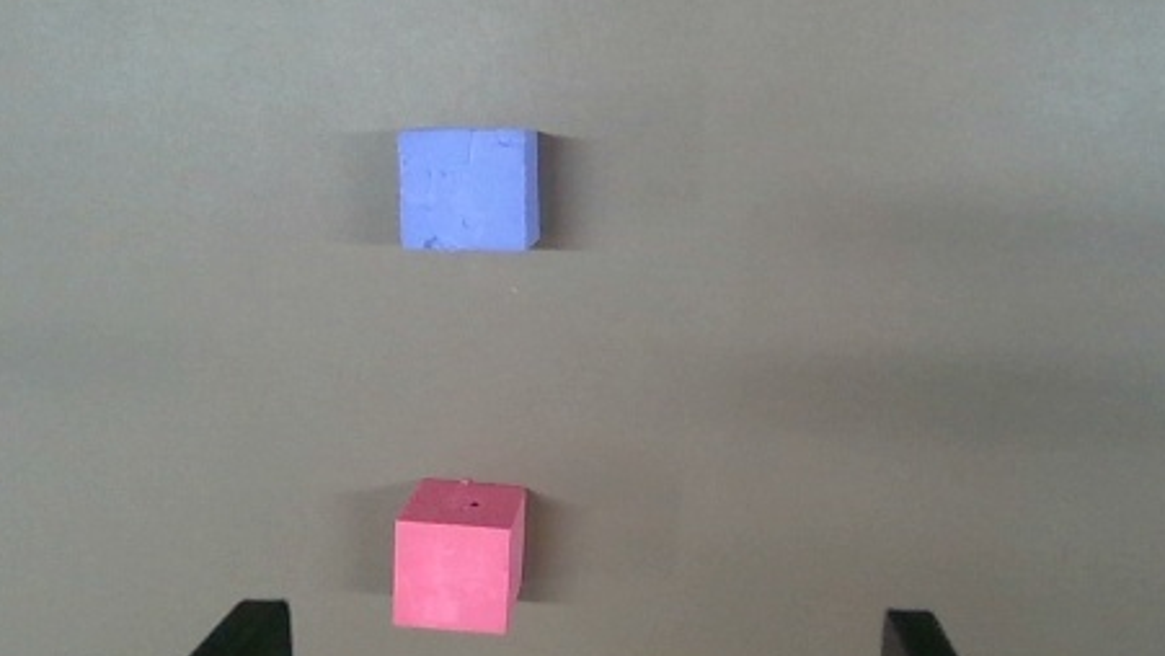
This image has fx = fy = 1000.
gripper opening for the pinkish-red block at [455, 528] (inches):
2.5
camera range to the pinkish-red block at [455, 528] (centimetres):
51.6
